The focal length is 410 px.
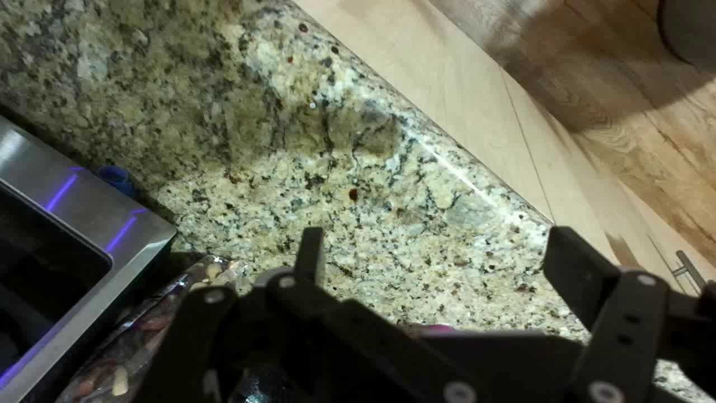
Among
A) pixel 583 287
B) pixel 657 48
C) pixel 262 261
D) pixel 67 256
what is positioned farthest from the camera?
pixel 657 48

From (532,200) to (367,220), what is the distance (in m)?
0.146

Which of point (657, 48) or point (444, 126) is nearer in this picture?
point (444, 126)

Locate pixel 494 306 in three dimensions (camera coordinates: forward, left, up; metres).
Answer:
(0.364, -0.118, -0.092)

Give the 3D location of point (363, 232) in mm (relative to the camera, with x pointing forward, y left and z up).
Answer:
(349, -2, -25)

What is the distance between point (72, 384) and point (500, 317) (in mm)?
325

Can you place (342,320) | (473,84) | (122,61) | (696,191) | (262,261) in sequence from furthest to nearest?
(696,191), (473,84), (262,261), (122,61), (342,320)

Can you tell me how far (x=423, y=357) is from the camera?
7.8 centimetres

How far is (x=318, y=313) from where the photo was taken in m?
0.095

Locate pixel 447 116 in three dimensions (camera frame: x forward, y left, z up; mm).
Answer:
(366, -77, 77)

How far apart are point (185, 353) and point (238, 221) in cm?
29.1

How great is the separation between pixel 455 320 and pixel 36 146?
37.1 centimetres

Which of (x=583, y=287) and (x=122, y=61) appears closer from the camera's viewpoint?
(x=583, y=287)

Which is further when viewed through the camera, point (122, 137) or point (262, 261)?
point (262, 261)

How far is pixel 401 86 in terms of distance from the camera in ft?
1.062

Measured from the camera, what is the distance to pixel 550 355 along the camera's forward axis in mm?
90

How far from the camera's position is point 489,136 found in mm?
461

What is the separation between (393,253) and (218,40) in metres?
0.213

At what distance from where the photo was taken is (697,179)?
1.254m

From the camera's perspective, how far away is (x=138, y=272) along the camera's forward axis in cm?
29.6

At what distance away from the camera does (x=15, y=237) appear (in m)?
0.262

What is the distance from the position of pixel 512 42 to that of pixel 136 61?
108.6cm

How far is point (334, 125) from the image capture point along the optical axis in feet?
0.987
